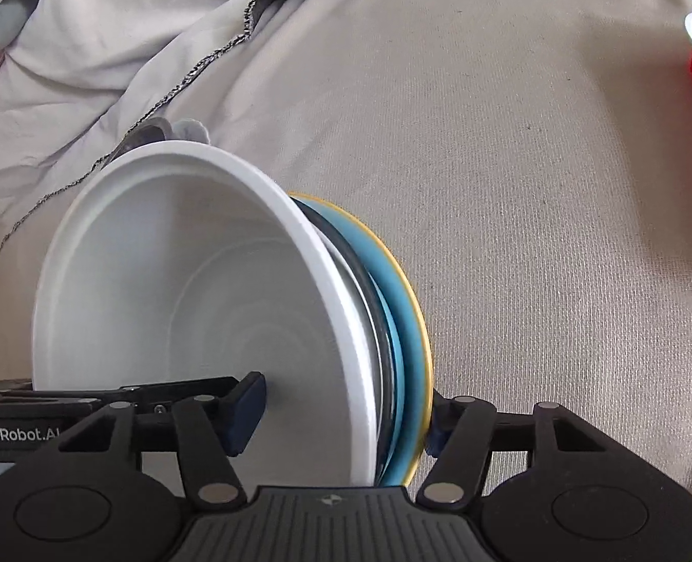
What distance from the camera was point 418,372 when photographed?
9.6cm

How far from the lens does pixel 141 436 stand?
74mm

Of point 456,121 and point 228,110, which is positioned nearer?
point 456,121

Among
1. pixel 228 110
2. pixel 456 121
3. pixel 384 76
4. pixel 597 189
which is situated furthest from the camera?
pixel 228 110

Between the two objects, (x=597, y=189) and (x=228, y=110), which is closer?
(x=597, y=189)

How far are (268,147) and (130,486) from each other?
0.256 m

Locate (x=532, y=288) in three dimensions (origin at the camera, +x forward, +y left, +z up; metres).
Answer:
(0.156, -0.083, -0.003)

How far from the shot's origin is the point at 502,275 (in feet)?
0.539

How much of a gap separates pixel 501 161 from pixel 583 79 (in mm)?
82

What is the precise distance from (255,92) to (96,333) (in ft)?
0.854

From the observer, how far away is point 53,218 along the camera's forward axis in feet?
1.728

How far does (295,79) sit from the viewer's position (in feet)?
0.931

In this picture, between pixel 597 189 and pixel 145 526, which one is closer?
pixel 145 526

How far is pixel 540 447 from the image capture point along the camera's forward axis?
2.60 inches

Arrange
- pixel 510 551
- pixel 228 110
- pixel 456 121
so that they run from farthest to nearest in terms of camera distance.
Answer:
pixel 228 110 → pixel 456 121 → pixel 510 551

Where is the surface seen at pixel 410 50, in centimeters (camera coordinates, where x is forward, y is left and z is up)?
(23.7, -4.8, 16.6)

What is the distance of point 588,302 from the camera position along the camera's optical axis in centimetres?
14.2

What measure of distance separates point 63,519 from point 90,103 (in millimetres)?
739

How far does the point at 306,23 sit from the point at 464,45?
0.175 m

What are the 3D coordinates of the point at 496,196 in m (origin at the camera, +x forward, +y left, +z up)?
(0.177, -0.075, 0.042)

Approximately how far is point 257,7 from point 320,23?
99 mm

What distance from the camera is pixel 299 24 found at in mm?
311

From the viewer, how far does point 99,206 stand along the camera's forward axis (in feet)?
0.350
